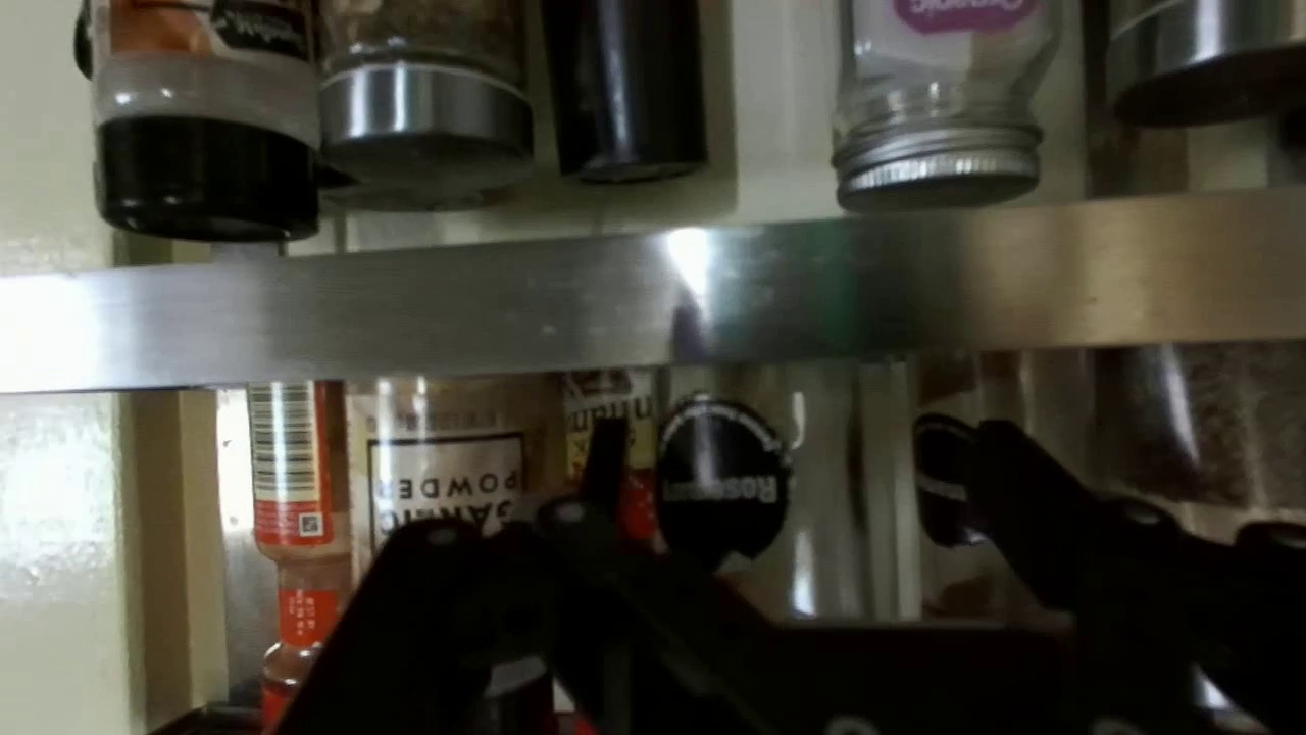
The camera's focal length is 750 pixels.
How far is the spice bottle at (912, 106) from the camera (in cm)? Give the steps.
Actual span ≈ 3.7 cm
Endpoints: (838, 106), (1030, 106)
Span in the image = 1030 - 838 = 192 px
Depth = focal length · actual span / span in the image = 750 · 3.7 / 192 = 14.5 cm
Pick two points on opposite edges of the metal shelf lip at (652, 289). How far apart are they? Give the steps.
Actual span ≈ 2.4 cm
Endpoints: (650, 234), (656, 365)
Span in the image = √((656 - 650)² + (365 - 234)²) = 131 px
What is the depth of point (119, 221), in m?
0.161
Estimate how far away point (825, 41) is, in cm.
21.4
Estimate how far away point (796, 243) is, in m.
0.132
